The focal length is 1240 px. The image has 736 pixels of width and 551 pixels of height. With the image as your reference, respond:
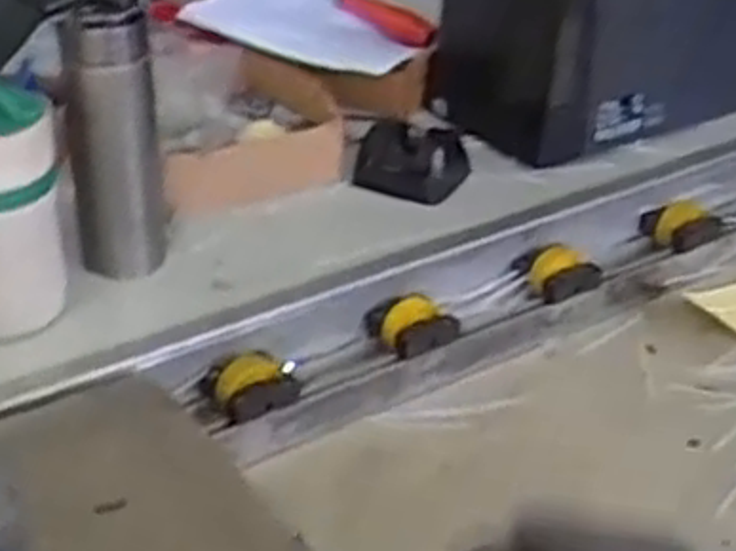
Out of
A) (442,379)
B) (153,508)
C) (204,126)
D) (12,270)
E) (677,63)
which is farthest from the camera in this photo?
(677,63)

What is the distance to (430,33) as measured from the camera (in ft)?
4.073

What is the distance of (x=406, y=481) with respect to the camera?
2.797 feet

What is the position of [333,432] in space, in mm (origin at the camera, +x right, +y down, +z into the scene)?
(-24, 111, 881)

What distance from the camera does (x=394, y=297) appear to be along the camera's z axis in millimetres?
963

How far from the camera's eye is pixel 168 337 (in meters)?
0.861

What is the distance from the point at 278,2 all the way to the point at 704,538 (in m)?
0.687

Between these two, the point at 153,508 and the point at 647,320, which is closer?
the point at 153,508

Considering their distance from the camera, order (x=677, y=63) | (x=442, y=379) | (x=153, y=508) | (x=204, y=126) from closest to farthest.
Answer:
(x=153, y=508)
(x=442, y=379)
(x=204, y=126)
(x=677, y=63)

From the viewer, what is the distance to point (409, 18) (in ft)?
4.087

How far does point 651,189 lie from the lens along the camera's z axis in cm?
108.3

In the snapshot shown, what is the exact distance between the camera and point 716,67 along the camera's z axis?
1.335 meters

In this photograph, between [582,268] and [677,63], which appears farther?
[677,63]

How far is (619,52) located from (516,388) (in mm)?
402

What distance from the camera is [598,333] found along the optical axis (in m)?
1.015

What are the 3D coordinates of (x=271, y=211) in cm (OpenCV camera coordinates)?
(-8.3, -5.4, 105.3)

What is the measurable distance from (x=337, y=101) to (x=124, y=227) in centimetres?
32.3

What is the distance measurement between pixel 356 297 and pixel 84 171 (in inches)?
8.80

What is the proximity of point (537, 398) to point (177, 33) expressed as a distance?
1.632ft

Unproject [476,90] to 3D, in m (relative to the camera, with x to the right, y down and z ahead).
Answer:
(0.114, -0.195, 1.304)

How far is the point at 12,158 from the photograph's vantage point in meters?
0.794

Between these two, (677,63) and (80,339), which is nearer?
(80,339)

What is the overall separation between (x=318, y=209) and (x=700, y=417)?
362 millimetres
